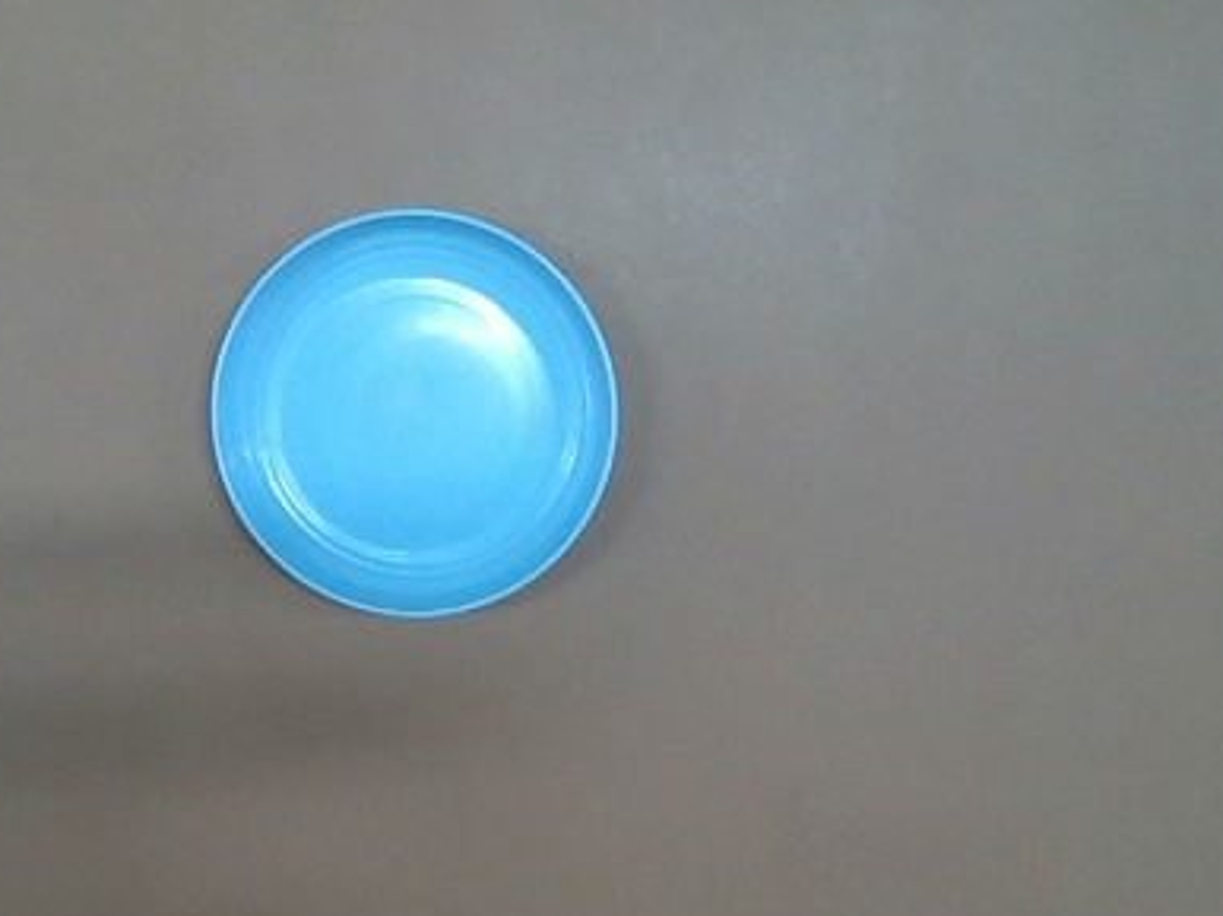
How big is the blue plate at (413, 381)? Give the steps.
Physical size: about 19.6 cm
Edges: (415, 210), (415, 616)
Size in pixels = 616 - 210 = 406 px
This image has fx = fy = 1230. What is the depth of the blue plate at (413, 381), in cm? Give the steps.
Depth = focal length * physical size / size in pixels = 1230 * 19.6 / 406 = 59.4 cm
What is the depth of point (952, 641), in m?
0.630
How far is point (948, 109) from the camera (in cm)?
58.1
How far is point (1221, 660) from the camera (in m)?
0.628
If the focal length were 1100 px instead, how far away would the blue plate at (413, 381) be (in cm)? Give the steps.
Depth = focal length * physical size / size in pixels = 1100 * 19.6 / 406 = 53.1 cm
